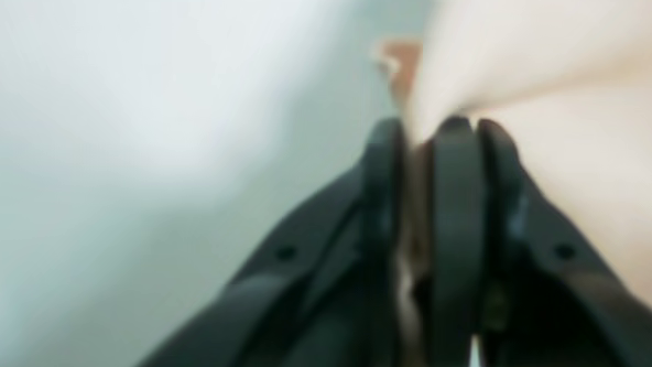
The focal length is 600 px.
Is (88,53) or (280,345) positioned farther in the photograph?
(88,53)

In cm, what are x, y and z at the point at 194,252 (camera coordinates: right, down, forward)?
(-3.7, 2.0, 18.3)

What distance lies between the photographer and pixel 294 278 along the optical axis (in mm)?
81

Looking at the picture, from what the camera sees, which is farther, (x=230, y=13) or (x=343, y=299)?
(x=230, y=13)

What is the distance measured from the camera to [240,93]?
0.197 m

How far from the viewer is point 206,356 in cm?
6.9

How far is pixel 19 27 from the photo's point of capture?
0.742 ft

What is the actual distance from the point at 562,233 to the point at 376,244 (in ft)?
0.092

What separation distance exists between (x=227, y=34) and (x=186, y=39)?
1.4 cm

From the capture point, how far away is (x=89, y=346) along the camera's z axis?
181mm

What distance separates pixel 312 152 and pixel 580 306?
0.401 feet

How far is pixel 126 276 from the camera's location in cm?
18.6

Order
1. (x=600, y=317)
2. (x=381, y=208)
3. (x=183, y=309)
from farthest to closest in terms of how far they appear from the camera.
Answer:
1. (x=183, y=309)
2. (x=381, y=208)
3. (x=600, y=317)

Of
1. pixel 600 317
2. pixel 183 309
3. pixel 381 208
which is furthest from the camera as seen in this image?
pixel 183 309

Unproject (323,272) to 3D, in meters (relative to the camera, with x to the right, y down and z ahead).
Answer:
(0.000, 0.013, 0.085)

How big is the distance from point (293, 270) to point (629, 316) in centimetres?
4.4

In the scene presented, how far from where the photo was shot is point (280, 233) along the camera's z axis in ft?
0.303

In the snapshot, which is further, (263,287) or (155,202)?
(155,202)

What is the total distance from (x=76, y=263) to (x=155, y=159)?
1.49 inches

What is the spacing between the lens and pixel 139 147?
0.199 meters

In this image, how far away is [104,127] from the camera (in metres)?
0.205

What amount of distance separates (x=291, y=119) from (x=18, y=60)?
0.099m

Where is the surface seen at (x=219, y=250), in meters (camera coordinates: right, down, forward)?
(-0.029, 0.020, 0.181)
